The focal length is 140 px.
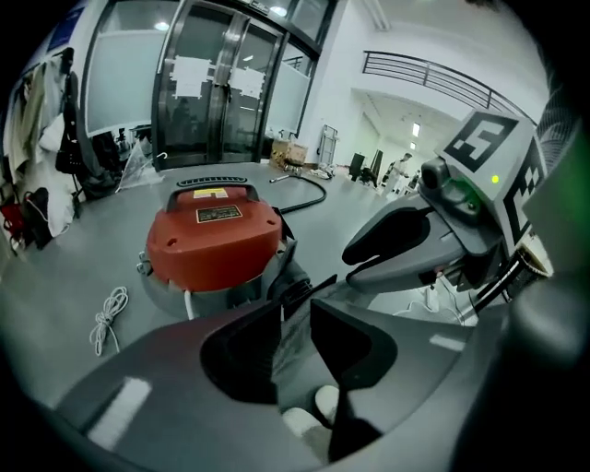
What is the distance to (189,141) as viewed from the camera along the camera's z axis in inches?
56.29

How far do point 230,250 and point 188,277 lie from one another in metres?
0.059

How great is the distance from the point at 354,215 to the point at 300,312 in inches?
58.56

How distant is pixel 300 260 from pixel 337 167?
13.761ft

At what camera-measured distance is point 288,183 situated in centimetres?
174.4

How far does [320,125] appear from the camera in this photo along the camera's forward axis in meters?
2.624

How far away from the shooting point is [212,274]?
5.35 inches

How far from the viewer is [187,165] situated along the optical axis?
5.234ft

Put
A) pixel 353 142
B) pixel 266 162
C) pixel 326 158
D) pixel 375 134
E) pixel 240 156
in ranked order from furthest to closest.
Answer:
pixel 375 134
pixel 353 142
pixel 326 158
pixel 266 162
pixel 240 156

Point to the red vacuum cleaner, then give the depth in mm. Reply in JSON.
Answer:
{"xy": [214, 242], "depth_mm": 132}

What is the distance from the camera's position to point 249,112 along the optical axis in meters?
1.769

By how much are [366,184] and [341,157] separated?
6.664ft

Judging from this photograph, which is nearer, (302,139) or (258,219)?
(258,219)

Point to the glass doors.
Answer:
(213, 93)

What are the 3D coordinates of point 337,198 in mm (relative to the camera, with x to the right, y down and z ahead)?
(578, -459, 1765)

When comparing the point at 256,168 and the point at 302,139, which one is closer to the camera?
the point at 256,168

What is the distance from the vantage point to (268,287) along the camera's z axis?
0.174 metres

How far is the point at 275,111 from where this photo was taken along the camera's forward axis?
2.072 m

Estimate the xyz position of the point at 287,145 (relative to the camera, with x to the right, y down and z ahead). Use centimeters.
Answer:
(-11.9, -151.2, 214.8)
